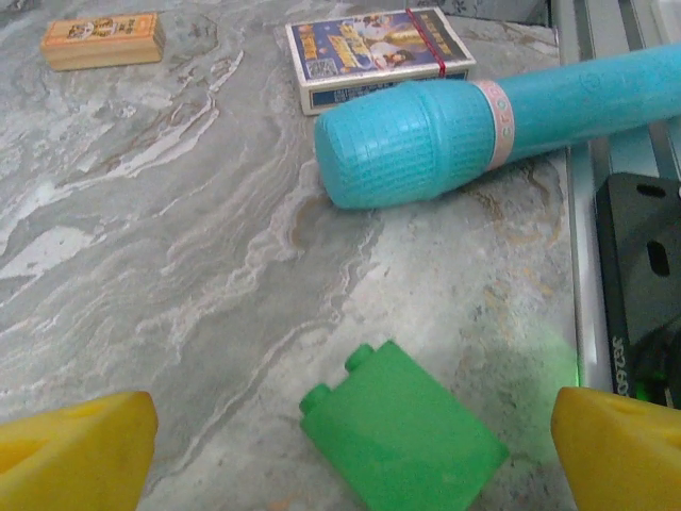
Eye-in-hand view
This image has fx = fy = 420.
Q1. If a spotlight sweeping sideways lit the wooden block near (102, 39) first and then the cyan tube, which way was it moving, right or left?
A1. right

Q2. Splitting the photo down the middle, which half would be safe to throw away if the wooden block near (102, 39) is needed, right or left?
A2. right

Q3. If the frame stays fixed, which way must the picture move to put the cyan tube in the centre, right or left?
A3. left

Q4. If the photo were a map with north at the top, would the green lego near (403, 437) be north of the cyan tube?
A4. no

